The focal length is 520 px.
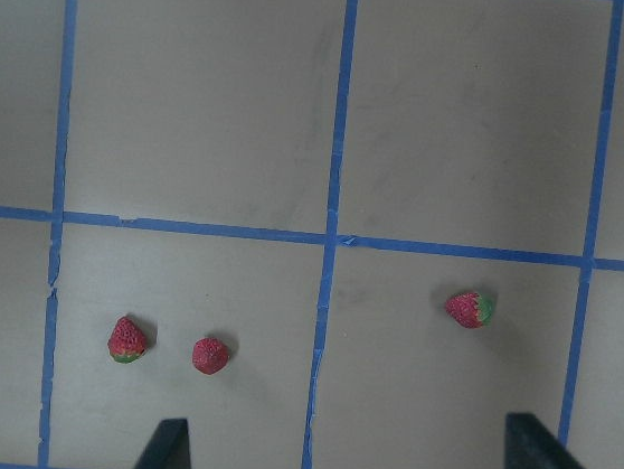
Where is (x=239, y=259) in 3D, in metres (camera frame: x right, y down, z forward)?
(-0.065, 0.022, 0.468)

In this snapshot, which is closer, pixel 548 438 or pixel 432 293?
pixel 548 438

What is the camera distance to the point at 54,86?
0.45 metres

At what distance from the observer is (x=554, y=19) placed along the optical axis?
46.8 centimetres

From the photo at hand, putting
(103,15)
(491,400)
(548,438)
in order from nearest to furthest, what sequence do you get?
(548,438) → (103,15) → (491,400)

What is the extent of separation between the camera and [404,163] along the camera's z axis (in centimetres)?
46.9

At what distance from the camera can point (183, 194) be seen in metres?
0.46

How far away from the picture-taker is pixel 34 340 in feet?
1.52

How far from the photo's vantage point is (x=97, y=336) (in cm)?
46.7

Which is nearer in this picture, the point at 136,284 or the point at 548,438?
the point at 548,438

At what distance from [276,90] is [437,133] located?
149 millimetres

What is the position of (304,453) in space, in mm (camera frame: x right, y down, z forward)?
(-7, 204, 479)

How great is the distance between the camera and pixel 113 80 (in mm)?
455

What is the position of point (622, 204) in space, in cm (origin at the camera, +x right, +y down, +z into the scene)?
(28.4, -2.8, 47.9)

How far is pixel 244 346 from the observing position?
1.550ft

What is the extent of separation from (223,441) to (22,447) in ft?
0.60

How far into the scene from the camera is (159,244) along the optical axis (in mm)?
465

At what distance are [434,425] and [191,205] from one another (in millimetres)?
302

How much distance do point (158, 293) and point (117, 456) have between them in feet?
0.51

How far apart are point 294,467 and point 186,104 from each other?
1.132 ft

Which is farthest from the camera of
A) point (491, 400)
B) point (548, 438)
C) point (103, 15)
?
point (491, 400)

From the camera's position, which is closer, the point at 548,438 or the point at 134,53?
the point at 548,438

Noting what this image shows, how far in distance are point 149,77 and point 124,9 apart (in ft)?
0.20
